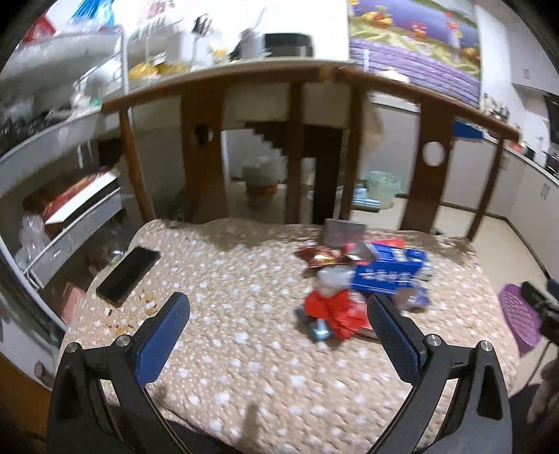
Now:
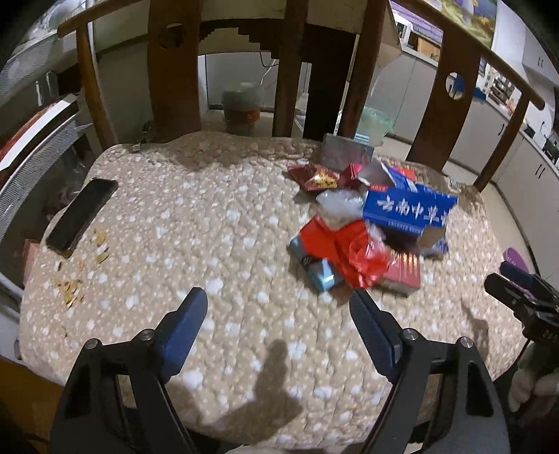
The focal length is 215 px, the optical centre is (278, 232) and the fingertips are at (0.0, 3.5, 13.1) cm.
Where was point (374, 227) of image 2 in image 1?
[357, 294]
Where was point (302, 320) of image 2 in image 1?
[303, 360]
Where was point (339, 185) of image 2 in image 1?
[337, 261]
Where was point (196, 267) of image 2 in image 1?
[228, 324]
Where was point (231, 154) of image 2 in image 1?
[253, 238]
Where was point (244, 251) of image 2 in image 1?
[263, 314]
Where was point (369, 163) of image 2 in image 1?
[359, 243]
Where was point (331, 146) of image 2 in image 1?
[331, 228]
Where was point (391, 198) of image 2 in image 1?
[373, 270]
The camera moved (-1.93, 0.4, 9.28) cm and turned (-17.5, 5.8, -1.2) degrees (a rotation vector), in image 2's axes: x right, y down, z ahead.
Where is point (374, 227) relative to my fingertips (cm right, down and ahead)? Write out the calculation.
Match in image 1: (357, 294)
Lens distortion: small
Corrected for the turn = (357, 294) rotated by (17.5, -5.8, 1.2) degrees = (330, 227)
Disparity in x = 330 - 374 = -44 px
Pixels from centre = 330 - 278 = 52 px
Depth = (focal length * move right - pixels from centre * move ahead) / disparity = (215 * (-1.93) - 52 * 9.28) / (-44) = (-414.95 - 482.56) / (-44) = -897.51 / (-44) = 20.4 cm
Right of the camera ~ 9.8 cm
Down from the camera ~ -0.5 cm
From the fingertips = (right, down, depth) - fingertips = (9.8, -0.5, 20.4) - (0.0, 3.5, 13.1) = (9.8, -4.0, 7.3) cm
Is that point where the fingertips would close? no
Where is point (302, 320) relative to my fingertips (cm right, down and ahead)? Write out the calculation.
Match in image 1: (303, 360)
Lens distortion: too large to triangulate
Depth by eye ~ 18.7 cm
Right of the camera ~ 2.2 cm
Down from the camera ~ 8.1 cm
From the fingertips = (right, down, depth) - fingertips = (2.2, 8.1, 18.7) - (0.0, 3.5, 13.1) = (2.2, 4.6, 5.6) cm
Is that point where the fingertips would close? no
